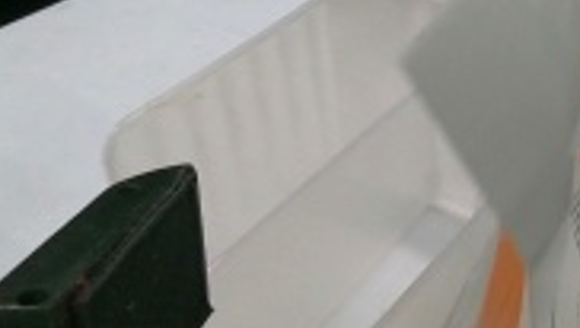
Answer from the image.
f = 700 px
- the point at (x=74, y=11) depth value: 47 centimetres.
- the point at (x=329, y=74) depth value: 26 centimetres.
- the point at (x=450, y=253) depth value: 19 centimetres.
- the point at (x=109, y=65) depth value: 41 centimetres.
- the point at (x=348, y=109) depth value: 27 centimetres.
